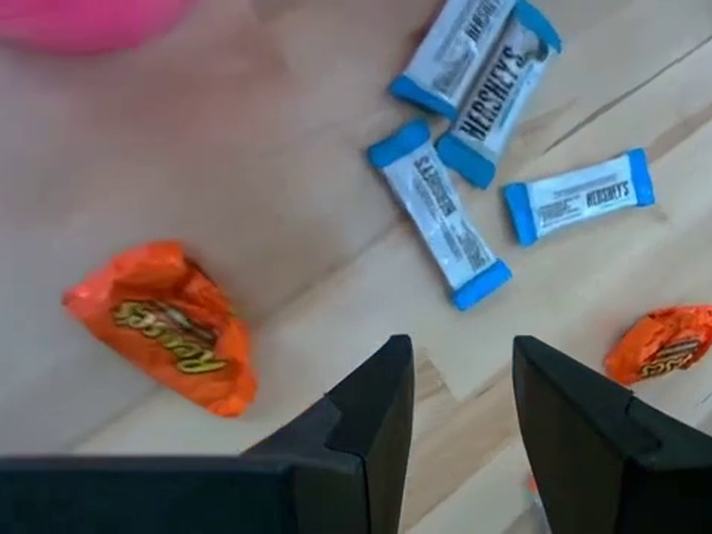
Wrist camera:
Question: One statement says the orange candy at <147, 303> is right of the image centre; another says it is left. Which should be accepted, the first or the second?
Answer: the second

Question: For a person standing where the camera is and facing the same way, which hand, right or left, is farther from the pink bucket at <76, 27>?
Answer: right

